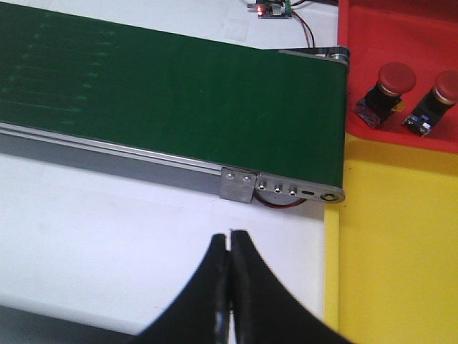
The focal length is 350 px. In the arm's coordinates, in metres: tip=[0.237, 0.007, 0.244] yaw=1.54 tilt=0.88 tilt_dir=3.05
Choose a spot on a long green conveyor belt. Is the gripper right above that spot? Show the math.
Long green conveyor belt: pixel (172, 99)
Where the gripper would land: (218, 327)
Error right in the picture ≈ -0.047 m
Error up in the picture ≈ 0.199 m
Picture right, in the arm's axes = (cos(yaw), sin(yaw)) = (cos(1.54), sin(1.54)) = (0.031, 1.000)
Picture up, in the arm's axes = (-sin(yaw), cos(yaw)) = (-1.000, 0.031)
Move = error right × picture right + error up × picture up = -0.047 × (0.031, 1.000) + 0.199 × (-1.000, 0.031) = (-0.200, -0.041) m
Goal = tip + move = (0.237, 0.007) + (-0.200, -0.041) = (0.037, -0.034) m
Length of the move = √((-0.200)² + (-0.041)²) = 0.204 m
Lined up (within 0.02 m)? 0.204 ≥ 0.02, so no
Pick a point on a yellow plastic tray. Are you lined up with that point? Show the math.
Yellow plastic tray: pixel (391, 290)
Where the gripper would land: (218, 327)
Error right in the picture ≈ 0.167 m
Error up in the picture ≈ 0.031 m
Picture right, in the arm's axes = (cos(yaw), sin(yaw)) = (cos(1.54), sin(1.54)) = (0.031, 1.000)
Picture up, in the arm's axes = (-sin(yaw), cos(yaw)) = (-1.000, 0.031)
Move = error right × picture right + error up × picture up = 0.167 × (0.031, 1.000) + 0.031 × (-1.000, 0.031) = (-0.026, 0.168) m
Goal = tip + move = (0.237, 0.007) + (-0.026, 0.168) = (0.211, 0.175) m
Length of the move = √((-0.026)² + 0.168²) = 0.170 m
Lined up (within 0.02 m)? 0.170 ≥ 0.02, so no
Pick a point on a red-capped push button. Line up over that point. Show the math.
Red-capped push button: pixel (396, 77)
Where the gripper would land: (218, 327)
Error right in the picture ≈ 0.181 m
Error up in the picture ≈ 0.225 m
Picture right, in the arm's axes = (cos(yaw), sin(yaw)) = (cos(1.54), sin(1.54)) = (0.031, 1.000)
Picture up, in the arm's axes = (-sin(yaw), cos(yaw)) = (-1.000, 0.031)
Move = error right × picture right + error up × picture up = 0.181 × (0.031, 1.000) + 0.225 × (-1.000, 0.031) = (-0.219, 0.188) m
Goal = tip + move = (0.237, 0.007) + (-0.219, 0.188) = (0.018, 0.195) m
Length of the move = √((-0.219)² + 0.188²) = 0.289 m
Already lined up (within 0.02 m)? 0.289 ≥ 0.02, so no
